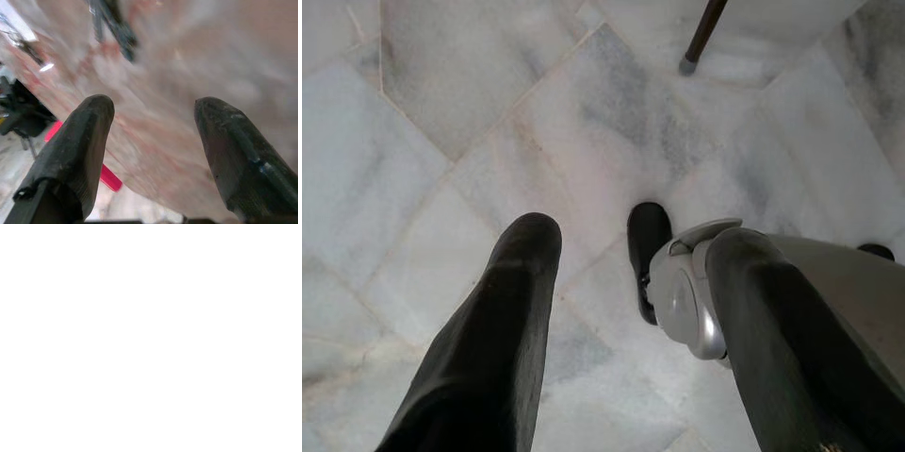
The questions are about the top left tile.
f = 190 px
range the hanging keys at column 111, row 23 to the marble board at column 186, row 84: 8.3 cm.
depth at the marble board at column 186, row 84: 16.3 cm.
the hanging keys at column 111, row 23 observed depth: 16.1 cm.
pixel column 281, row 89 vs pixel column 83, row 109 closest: Pixel column 83, row 109.
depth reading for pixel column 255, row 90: 12.9 cm.
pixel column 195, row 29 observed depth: 12.4 cm.
